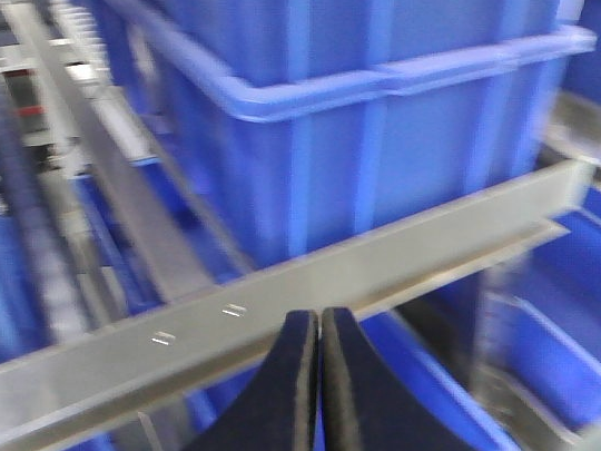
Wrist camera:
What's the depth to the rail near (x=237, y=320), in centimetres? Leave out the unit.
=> 47
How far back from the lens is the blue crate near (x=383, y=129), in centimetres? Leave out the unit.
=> 46
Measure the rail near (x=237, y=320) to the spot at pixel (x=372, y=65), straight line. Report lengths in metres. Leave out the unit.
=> 0.24
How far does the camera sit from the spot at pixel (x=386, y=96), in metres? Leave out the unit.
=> 0.44
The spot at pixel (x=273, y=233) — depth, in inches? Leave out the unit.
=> 19
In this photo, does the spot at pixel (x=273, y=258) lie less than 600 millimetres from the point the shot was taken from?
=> Yes.
